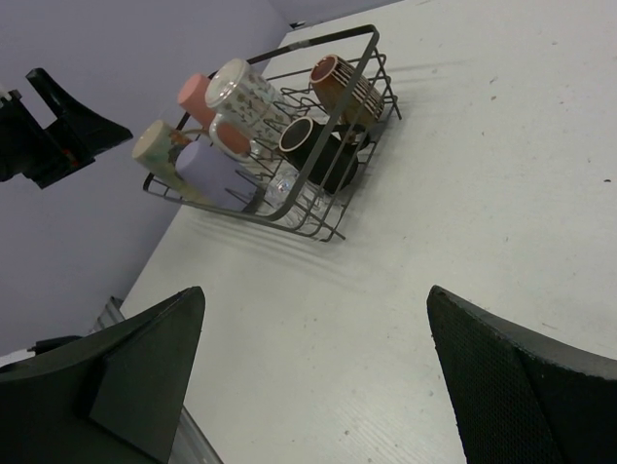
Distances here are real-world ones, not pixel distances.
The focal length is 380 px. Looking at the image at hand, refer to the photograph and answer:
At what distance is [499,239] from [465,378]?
0.25 metres

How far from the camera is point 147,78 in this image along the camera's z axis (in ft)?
2.42

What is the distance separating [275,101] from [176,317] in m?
0.50

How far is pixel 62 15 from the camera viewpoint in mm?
637

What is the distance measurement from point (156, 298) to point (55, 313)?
0.23 metres

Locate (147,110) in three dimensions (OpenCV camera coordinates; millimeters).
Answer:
(-313, -235, 750)

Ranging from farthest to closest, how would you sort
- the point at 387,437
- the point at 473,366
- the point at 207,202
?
the point at 207,202
the point at 387,437
the point at 473,366

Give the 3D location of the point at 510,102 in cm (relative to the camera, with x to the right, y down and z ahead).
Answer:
(20.8, -13.3, 38.8)

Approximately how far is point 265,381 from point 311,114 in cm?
41.4

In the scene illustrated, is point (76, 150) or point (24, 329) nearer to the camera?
point (76, 150)

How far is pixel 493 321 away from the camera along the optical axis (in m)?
0.10

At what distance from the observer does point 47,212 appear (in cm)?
69.3

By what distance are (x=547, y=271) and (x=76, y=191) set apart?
753 mm

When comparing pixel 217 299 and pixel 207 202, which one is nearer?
pixel 217 299

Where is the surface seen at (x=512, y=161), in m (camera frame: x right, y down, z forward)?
(0.193, -0.067, 0.356)

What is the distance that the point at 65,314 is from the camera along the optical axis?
754 mm

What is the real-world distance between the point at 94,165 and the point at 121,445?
29.45 inches

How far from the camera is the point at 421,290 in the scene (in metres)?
0.36

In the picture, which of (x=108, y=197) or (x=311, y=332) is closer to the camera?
(x=311, y=332)

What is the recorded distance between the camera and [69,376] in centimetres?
7.0

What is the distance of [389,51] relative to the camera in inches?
22.37

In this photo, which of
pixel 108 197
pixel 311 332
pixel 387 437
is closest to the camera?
pixel 387 437

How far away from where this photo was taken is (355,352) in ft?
1.22
